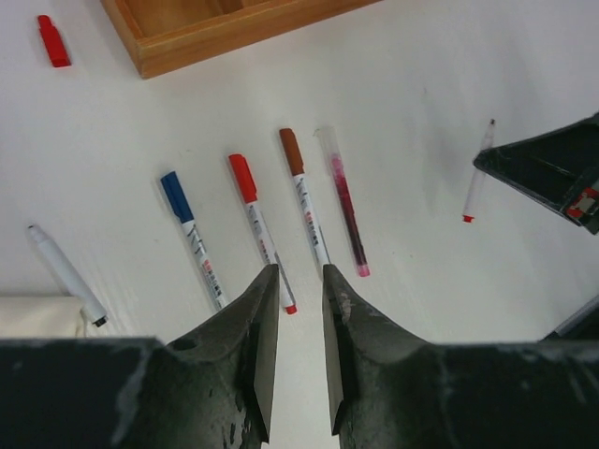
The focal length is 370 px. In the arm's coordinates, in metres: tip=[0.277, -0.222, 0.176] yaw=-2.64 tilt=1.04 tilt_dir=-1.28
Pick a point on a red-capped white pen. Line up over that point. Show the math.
Red-capped white pen: at (260, 229)
Where the gripper would land: (233, 271)
Gap right in the picture ≈ 0.019 m
Gap up in the picture ≈ 0.034 m
Picture right, in the arm's axes = (cos(yaw), sin(yaw)) = (cos(-2.64), sin(-2.64)) = (-0.877, -0.481)
Picture up, in the arm's axes = (-sin(yaw), cos(yaw)) = (0.481, -0.877)
Move = gap right × picture right + gap up × picture up = 0.019 × (-0.877, -0.481) + 0.034 × (0.481, -0.877) = (0.000, -0.039) m
New position = tip + move = (0.277, -0.222) + (0.000, -0.039) = (0.277, -0.261) m
Distance to move = √(0.000² + (-0.039)²) = 0.039 m
Already lined up (within 0.02 m)? 0.039 ≥ 0.02, so no
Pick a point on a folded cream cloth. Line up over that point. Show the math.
Folded cream cloth: at (37, 313)
Where the gripper would land: (233, 271)
Gap right in the picture ≈ -0.131 m
Gap up in the picture ≈ -0.027 m
Picture right, in the arm's axes = (cos(yaw), sin(yaw)) = (cos(-2.64), sin(-2.64)) = (-0.877, -0.481)
Picture up, in the arm's axes = (-sin(yaw), cos(yaw)) = (0.481, -0.877)
Move = gap right × picture right + gap up × picture up = -0.131 × (-0.877, -0.481) + (-0.027) × (0.481, -0.877) = (0.102, 0.087) m
New position = tip + move = (0.277, -0.222) + (0.102, 0.087) = (0.379, -0.135) m
Distance to move = √(0.102² + 0.087²) = 0.134 m
Already lined up (within 0.02 m)? 0.134 ≥ 0.02, so no
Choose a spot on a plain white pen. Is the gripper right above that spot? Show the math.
Plain white pen: at (65, 271)
Where the gripper would land: (233, 271)
Gap right in the picture ≈ -0.120 m
Gap up in the picture ≈ 0.000 m
Picture right, in the arm's axes = (cos(yaw), sin(yaw)) = (cos(-2.64), sin(-2.64)) = (-0.877, -0.481)
Picture up, in the arm's axes = (-sin(yaw), cos(yaw)) = (0.481, -0.877)
Move = gap right × picture right + gap up × picture up = -0.120 × (-0.877, -0.481) + 0.000 × (0.481, -0.877) = (0.105, 0.058) m
New position = tip + move = (0.277, -0.222) + (0.105, 0.058) = (0.382, -0.164) m
Distance to move = √(0.105² + 0.058²) = 0.120 m
Lined up (within 0.02 m)? 0.120 ≥ 0.02, so no
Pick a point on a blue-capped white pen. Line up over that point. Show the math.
Blue-capped white pen: at (192, 238)
Where the gripper would land: (233, 271)
Gap right in the picture ≈ -0.034 m
Gap up in the picture ≈ 0.025 m
Picture right, in the arm's axes = (cos(yaw), sin(yaw)) = (cos(-2.64), sin(-2.64)) = (-0.877, -0.481)
Picture up, in the arm's axes = (-sin(yaw), cos(yaw)) = (0.481, -0.877)
Move = gap right × picture right + gap up × picture up = -0.034 × (-0.877, -0.481) + 0.025 × (0.481, -0.877) = (0.042, -0.006) m
New position = tip + move = (0.277, -0.222) + (0.042, -0.006) = (0.319, -0.228) m
Distance to move = √(0.042² + (-0.006)²) = 0.042 m
Already lined up (within 0.02 m)? 0.042 ≥ 0.02, so no
